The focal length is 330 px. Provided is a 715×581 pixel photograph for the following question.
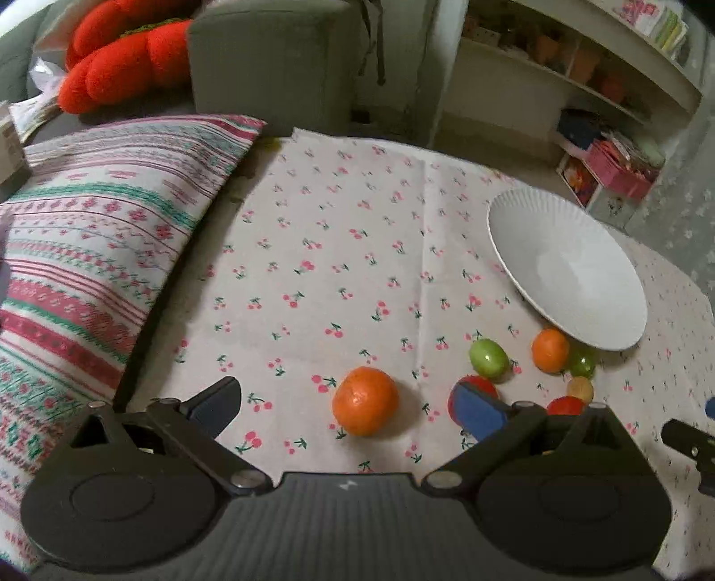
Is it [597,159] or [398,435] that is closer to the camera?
[398,435]

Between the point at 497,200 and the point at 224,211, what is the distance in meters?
0.28

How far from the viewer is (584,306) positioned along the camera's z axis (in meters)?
0.28

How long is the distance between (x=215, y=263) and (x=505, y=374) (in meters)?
0.27

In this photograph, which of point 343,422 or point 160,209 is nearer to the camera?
point 343,422

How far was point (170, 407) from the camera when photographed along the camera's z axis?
0.09 m

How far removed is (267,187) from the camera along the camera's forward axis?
345 mm

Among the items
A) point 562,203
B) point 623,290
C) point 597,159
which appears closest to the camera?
point 623,290

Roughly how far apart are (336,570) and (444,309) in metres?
0.25

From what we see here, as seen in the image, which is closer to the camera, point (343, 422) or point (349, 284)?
point (343, 422)

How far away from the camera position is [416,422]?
0.712 feet

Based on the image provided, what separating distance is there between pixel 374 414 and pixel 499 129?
1392mm

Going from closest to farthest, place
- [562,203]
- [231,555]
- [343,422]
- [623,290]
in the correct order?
[231,555], [343,422], [623,290], [562,203]

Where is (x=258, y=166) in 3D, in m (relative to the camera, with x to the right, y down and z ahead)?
(-0.107, -0.167, 0.368)

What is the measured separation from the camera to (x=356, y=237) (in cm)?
31.3

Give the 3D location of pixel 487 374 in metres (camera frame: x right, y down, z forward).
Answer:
(0.104, 0.051, 0.227)

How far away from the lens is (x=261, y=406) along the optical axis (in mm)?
214

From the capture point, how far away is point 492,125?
1.14 meters

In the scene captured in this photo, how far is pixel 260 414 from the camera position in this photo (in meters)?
0.21

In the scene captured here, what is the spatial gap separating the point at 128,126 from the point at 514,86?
51.62 inches

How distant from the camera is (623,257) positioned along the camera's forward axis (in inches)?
11.39

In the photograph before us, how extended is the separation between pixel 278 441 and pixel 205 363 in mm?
79

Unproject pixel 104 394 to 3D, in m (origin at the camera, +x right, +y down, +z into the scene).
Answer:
(-0.158, 0.058, 0.169)
